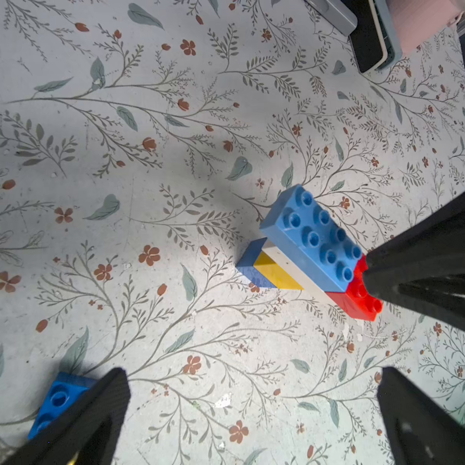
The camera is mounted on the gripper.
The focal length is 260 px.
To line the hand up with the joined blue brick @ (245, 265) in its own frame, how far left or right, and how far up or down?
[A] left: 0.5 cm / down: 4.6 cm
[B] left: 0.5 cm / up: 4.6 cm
[A]
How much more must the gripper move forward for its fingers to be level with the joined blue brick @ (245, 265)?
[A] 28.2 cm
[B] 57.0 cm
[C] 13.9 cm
[C]
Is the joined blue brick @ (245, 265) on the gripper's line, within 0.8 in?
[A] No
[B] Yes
[A]
